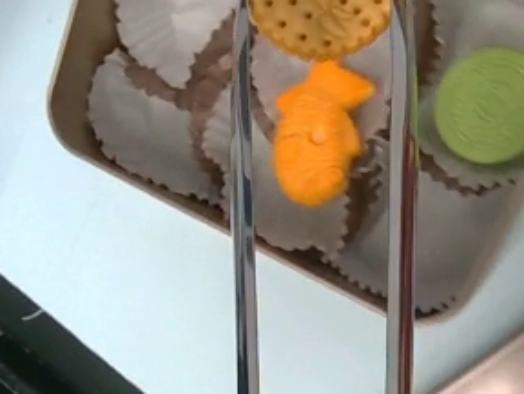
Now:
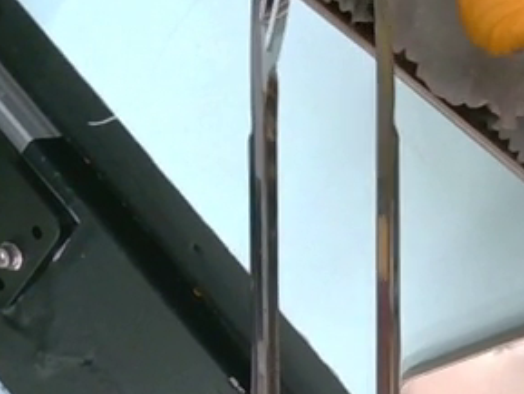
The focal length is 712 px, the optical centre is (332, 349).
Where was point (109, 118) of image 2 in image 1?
[38, 312]
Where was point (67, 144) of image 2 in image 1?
[9, 340]
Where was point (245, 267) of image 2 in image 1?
out of view
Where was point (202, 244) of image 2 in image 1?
out of view
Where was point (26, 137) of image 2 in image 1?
out of view
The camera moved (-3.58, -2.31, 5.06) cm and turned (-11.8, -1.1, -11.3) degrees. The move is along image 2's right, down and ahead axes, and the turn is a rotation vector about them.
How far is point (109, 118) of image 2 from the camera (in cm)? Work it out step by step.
Same point in image 1: (38, 312)
Lens distortion: small
Corrected for the turn = (38, 312) rotated by (11.8, 1.1, 11.3) degrees = (70, 104)
Parallax in x = 70 - 109 = -39 px
Pixels from centre = 70 - 332 = -262 px
Depth = (focal length · move right - pixels from centre · move ahead) / parallax = (712 · (-3.58) - (-262) · 5.06) / (-39) = (-2548.96 - (-1325.72)) / (-39) = -1223.24 / (-39) = 31.4 cm
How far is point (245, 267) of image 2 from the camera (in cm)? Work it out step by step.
Same point in image 1: out of view, so can't triangulate
Depth ≈ 30.9 cm
